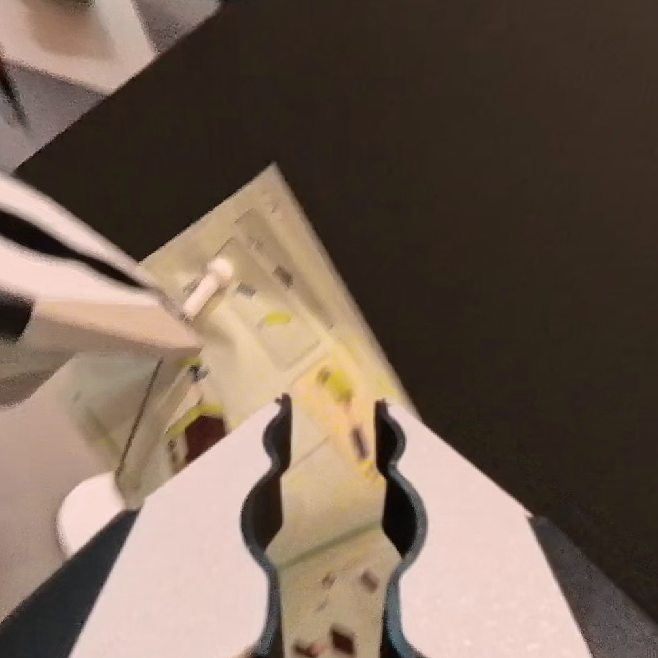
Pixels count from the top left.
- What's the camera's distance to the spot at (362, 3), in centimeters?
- 21.5 centimeters
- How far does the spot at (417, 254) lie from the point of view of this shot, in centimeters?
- 20.2 centimeters
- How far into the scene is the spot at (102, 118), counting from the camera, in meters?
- 0.235 meters
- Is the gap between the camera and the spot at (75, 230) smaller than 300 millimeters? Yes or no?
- yes
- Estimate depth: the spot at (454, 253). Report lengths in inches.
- 7.9 inches
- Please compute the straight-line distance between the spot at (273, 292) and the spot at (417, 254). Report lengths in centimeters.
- 5.4 centimeters
